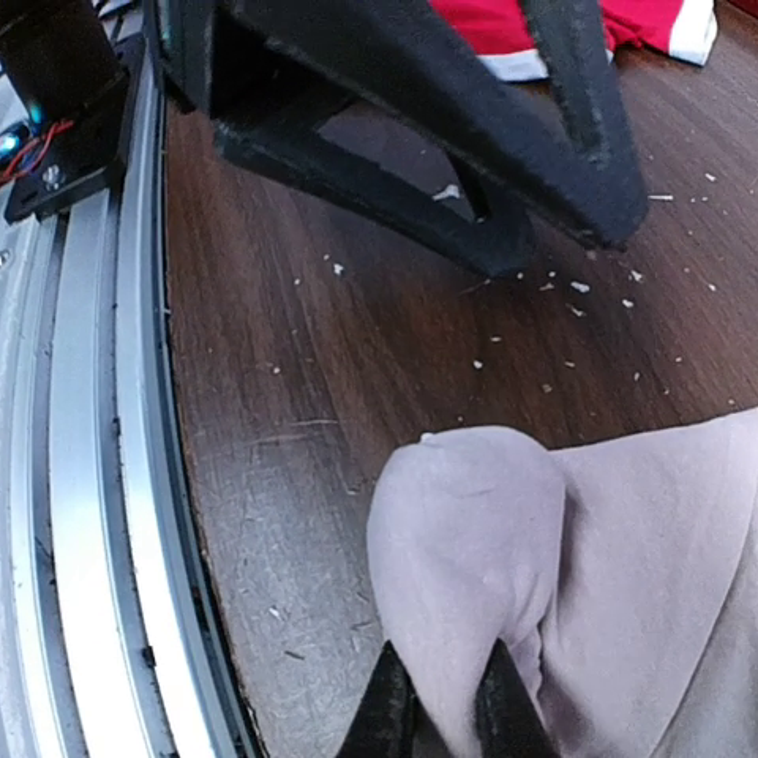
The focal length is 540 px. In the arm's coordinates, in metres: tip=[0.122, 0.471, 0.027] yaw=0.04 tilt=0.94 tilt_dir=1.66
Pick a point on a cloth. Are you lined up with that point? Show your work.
Cloth: at (665, 583)
Where the gripper would land if lowered vertically: (448, 663)
Offset right in the picture ≈ 0.046 m
Offset up in the picture ≈ 0.013 m
Picture right, in the arm's axes = (cos(yaw), sin(yaw)) = (cos(0.04), sin(0.04)) = (0.999, 0.040)
Picture up, in the arm's axes = (-sin(yaw), cos(yaw)) = (-0.040, 0.999)
Move = offset right · picture right + offset up · picture up = 0.046 · (0.999, 0.040) + 0.013 · (-0.040, 0.999) = (0.045, 0.015) m
Target = tip + move = (0.122, 0.471) + (0.045, 0.015) = (0.167, 0.486) m
Distance to move = √(0.045² + 0.015²) = 0.047 m
Lined up (within 0.02 m)? 0.047 ≥ 0.02, so no
